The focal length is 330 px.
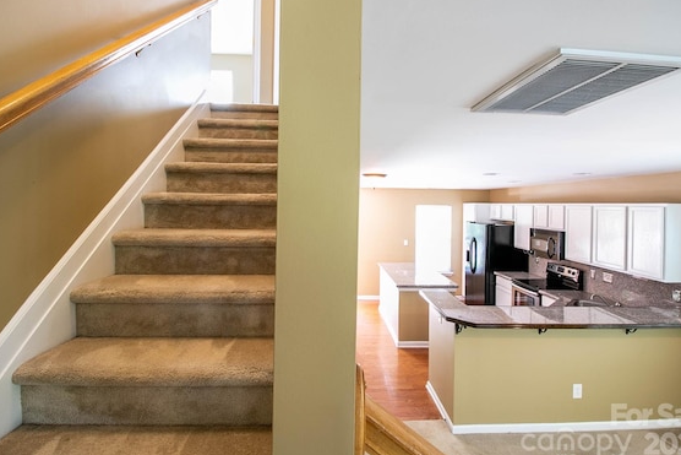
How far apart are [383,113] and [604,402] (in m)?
3.44

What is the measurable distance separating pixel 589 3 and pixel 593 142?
1790mm

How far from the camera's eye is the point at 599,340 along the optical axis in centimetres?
306

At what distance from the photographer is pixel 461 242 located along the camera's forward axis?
747 centimetres

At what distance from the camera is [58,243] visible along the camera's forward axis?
123 cm

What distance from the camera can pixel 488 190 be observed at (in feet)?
24.5

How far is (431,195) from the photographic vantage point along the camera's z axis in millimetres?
7348

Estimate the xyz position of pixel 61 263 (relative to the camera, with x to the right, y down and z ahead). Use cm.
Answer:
(-100, 12, 122)

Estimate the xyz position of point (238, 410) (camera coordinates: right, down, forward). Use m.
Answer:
(-0.30, 0.54, 1.03)

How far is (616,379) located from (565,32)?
3.53 metres

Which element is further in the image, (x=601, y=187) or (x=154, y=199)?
(x=601, y=187)

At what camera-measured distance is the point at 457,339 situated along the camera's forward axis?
3.04 meters

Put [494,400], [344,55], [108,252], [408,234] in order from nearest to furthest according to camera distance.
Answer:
[344,55]
[108,252]
[494,400]
[408,234]

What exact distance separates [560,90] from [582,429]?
3281 millimetres

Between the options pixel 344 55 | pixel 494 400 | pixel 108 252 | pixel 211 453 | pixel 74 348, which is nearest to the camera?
pixel 344 55

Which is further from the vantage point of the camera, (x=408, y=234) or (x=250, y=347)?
(x=408, y=234)

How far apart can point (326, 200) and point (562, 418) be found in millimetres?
3722

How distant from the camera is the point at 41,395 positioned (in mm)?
1017

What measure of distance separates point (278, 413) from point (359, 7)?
70cm

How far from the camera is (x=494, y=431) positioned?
305 cm

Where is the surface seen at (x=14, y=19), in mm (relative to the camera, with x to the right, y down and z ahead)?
(-986, -632, 998)

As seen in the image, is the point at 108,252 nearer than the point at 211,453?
No

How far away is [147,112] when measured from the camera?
1.81 m
